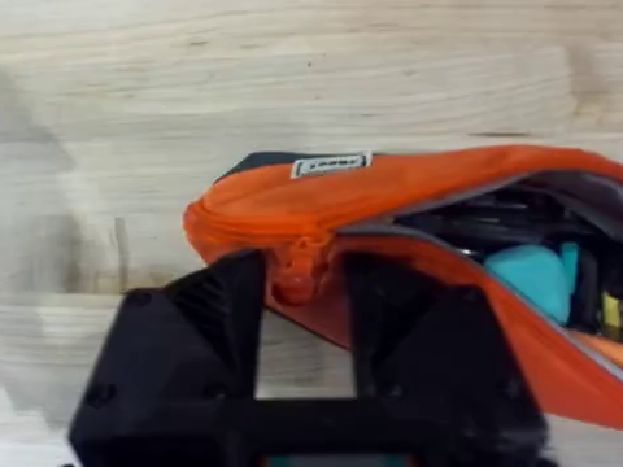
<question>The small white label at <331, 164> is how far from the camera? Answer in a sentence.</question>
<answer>Its depth is about 21.9 cm.</answer>
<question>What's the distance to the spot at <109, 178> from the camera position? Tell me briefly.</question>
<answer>27.7 cm or so.</answer>
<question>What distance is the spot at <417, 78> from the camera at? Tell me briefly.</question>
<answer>About 25.5 cm from the camera.</answer>
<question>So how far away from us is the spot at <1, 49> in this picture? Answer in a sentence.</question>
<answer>The spot at <1, 49> sits about 28.6 cm away.</answer>
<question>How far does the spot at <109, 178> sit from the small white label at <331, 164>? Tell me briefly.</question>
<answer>roughly 14.1 cm</answer>
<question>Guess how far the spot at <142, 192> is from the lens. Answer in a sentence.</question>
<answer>It's about 27.5 cm away.</answer>
